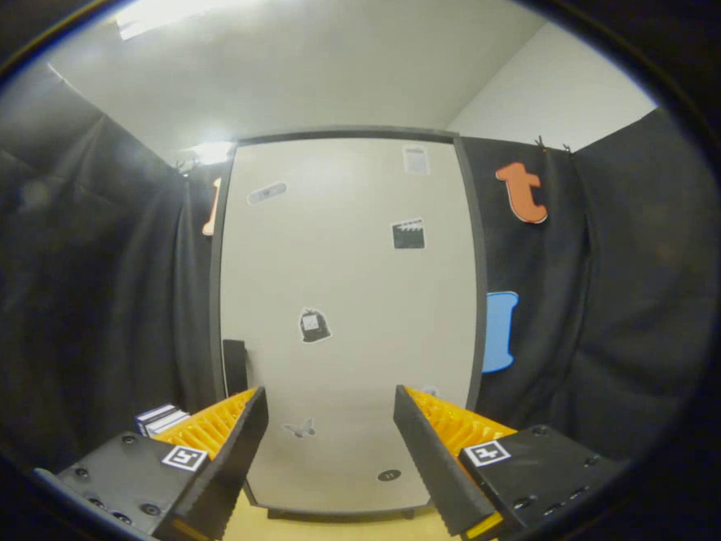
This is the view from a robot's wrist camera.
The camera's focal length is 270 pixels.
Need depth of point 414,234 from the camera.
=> 303 millimeters
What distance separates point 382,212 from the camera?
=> 304 millimeters
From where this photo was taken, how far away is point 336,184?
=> 307 millimeters
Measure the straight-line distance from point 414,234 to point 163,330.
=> 976 millimeters
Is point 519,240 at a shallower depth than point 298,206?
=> no
